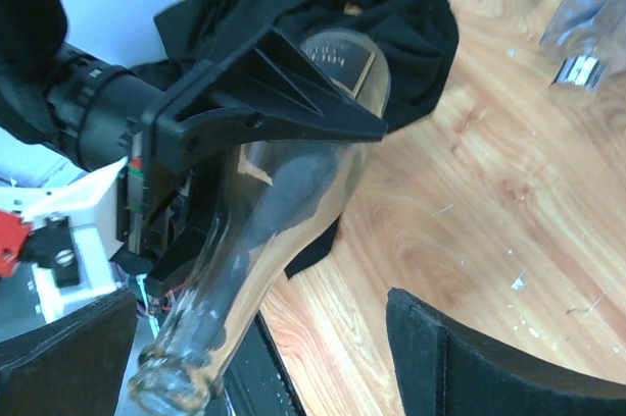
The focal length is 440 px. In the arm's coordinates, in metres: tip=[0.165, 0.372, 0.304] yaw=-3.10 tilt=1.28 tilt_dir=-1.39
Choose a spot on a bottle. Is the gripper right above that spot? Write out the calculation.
Bottle: at (292, 178)
Spot straight below the gripper: (411, 372)
Error right in the picture ≈ -0.008 m
Error up in the picture ≈ 0.072 m
Picture right, in the arm's axes = (cos(yaw), sin(yaw)) = (cos(-3.10), sin(-3.10)) = (-0.999, -0.042)
Picture up, in the arm's axes = (-sin(yaw), cos(yaw)) = (0.042, -0.999)
Move = error right · picture right + error up · picture up = -0.008 · (-0.999, -0.042) + 0.072 · (0.042, -0.999) = (0.011, -0.072) m
Goal = tip + move = (0.165, 0.372) + (0.011, -0.072) = (0.176, 0.300) m
Distance to move = √(0.011² + (-0.072)²) = 0.073 m
Lined up (within 0.02 m)? 0.073 ≥ 0.02, so no
